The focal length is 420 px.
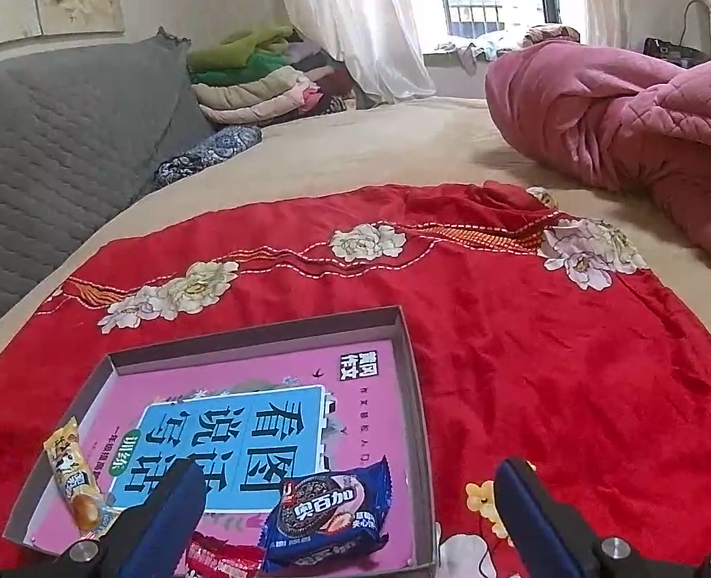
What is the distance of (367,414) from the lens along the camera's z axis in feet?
0.953

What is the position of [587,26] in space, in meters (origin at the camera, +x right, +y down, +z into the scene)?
(1.518, -1.826, 2.081)

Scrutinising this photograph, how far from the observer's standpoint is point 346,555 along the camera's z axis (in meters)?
0.187

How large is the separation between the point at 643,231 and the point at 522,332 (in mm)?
336

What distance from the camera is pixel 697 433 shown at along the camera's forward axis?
8.12 inches

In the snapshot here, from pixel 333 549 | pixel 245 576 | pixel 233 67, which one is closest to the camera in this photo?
pixel 245 576

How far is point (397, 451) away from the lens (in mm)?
252

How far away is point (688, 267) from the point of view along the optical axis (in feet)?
1.319

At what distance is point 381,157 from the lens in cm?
92.2

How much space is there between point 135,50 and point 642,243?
1712 millimetres

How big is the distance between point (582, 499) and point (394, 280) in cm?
28.6

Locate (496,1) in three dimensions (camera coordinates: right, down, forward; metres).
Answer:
(1.168, -2.490, 2.793)

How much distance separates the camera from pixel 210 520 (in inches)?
8.86

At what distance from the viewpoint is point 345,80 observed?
2325 millimetres

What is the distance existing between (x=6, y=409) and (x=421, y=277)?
1.630 ft

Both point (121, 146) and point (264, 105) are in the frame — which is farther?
point (264, 105)

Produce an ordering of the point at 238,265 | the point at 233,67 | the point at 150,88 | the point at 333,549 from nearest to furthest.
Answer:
the point at 333,549, the point at 238,265, the point at 150,88, the point at 233,67

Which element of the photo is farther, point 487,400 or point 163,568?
point 487,400

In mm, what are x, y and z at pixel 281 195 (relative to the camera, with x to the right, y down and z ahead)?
(-139, -180, 781)

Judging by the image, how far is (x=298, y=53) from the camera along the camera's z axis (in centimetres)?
203.5

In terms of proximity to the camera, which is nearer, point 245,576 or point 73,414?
point 245,576

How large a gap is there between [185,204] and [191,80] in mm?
1195

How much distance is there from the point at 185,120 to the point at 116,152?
505mm
